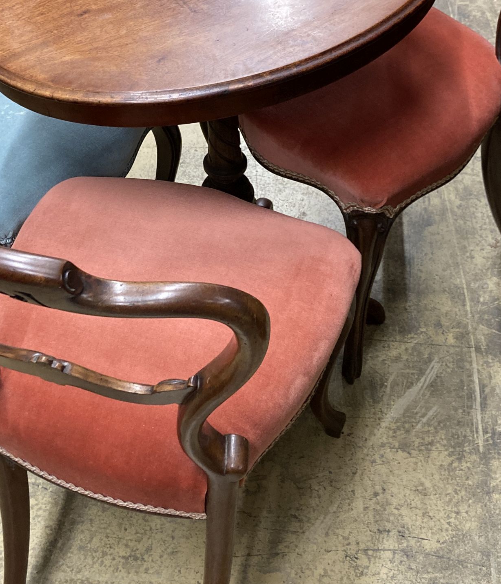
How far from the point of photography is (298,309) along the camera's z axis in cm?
101

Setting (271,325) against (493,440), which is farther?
(493,440)

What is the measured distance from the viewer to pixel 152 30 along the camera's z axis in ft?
3.58

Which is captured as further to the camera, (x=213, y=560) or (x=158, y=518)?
(x=158, y=518)

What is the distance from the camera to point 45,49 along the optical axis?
1.08 metres

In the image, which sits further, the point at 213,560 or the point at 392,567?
the point at 392,567

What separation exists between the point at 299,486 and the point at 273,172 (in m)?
0.59

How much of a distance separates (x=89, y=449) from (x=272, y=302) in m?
0.31

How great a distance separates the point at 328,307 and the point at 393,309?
0.66 metres

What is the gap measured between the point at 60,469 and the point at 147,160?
1227 mm

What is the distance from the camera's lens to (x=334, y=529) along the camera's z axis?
136cm

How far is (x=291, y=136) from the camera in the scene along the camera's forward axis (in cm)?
128

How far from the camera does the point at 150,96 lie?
996mm

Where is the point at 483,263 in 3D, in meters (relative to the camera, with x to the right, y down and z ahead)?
(0.54, -0.07, 1.72)

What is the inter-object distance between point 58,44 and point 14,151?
0.28 m

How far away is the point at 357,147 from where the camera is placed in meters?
1.25

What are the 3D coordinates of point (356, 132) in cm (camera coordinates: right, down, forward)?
(19, -28, 127)

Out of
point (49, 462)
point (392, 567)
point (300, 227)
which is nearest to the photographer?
point (49, 462)

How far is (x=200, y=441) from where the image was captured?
32.6 inches

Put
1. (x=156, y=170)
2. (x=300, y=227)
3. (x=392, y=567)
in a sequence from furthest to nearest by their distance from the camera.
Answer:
(x=156, y=170) > (x=392, y=567) > (x=300, y=227)

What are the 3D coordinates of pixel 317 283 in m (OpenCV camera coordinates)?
(0.09, -0.01, 1.04)

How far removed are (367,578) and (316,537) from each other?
0.35ft

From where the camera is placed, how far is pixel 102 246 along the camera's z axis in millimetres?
1065
